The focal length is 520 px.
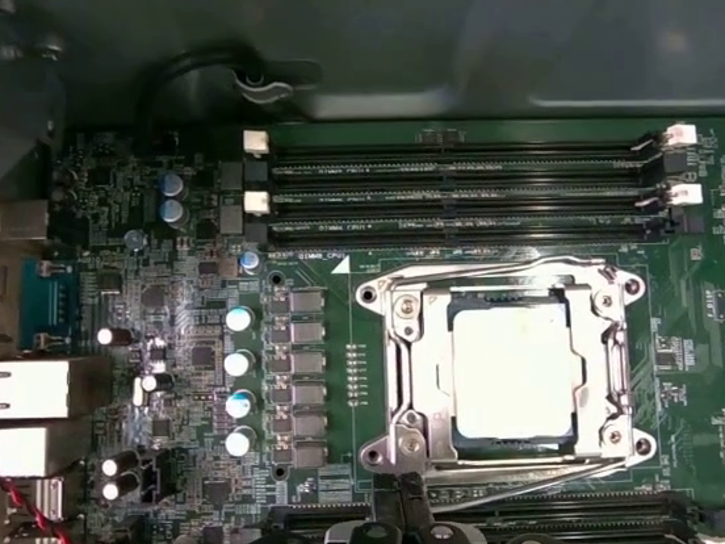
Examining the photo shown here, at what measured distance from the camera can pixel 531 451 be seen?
17.4 centimetres

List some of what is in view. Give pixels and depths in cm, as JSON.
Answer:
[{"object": "green motherboard", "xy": [323, 296], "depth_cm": 18.3}, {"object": "small square cpu", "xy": [515, 367], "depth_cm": 17.3}, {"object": "thin silver cpu cover", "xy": [430, 362], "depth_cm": 17.5}]

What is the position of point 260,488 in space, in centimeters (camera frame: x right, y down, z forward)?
(-3.5, 7.4, 17.5)

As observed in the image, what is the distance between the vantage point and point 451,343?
0.175 meters

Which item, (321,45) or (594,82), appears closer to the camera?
(321,45)

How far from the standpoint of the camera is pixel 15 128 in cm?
13.0

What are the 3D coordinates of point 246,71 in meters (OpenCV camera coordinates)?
(-0.035, -0.061, 0.160)

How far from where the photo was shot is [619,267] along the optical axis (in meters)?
0.186

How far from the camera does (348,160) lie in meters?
0.185

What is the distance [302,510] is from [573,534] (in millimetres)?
92

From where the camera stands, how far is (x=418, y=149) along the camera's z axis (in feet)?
0.614

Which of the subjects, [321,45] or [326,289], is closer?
[321,45]

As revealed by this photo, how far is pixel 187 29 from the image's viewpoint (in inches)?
5.45

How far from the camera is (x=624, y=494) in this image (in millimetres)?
175

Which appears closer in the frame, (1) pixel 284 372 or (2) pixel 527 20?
(2) pixel 527 20

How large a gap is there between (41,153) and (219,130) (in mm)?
63

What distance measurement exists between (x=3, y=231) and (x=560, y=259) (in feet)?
0.596

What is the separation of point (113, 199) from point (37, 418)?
78mm
